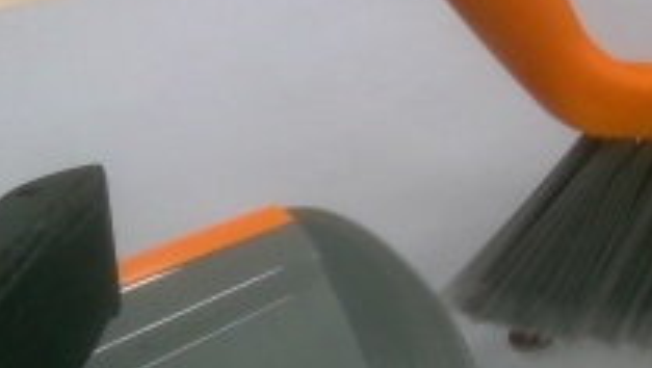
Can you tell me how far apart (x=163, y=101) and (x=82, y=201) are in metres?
0.23

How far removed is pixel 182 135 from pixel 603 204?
170 millimetres

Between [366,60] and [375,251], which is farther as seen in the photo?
[366,60]

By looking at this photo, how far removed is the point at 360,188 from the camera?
0.881ft

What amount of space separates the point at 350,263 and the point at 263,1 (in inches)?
8.88

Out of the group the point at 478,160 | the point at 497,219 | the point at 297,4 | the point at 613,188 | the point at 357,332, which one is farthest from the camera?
the point at 297,4

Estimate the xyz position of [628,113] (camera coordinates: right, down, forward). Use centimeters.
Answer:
(7.2, -1.7, 15.7)

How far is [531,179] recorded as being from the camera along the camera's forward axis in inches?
11.20

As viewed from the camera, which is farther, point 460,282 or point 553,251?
point 460,282

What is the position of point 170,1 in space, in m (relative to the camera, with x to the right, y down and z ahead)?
(-0.088, -0.104, 0.381)

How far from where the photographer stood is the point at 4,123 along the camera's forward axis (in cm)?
27.8

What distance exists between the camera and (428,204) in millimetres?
265

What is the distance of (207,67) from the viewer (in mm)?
330

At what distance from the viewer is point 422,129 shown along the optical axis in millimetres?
305

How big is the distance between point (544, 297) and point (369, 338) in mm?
53

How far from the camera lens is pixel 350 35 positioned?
0.37 m

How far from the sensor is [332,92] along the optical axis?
323mm

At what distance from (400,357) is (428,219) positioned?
7.3 cm

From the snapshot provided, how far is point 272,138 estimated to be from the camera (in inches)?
11.39

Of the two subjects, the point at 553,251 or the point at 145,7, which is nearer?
the point at 553,251

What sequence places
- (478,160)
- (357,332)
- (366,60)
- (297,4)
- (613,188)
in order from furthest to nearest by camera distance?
(297,4), (366,60), (478,160), (357,332), (613,188)

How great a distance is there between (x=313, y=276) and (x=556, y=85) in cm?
10.3

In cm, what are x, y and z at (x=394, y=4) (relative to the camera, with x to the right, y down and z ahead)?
(4.3, -11.1, 41.1)
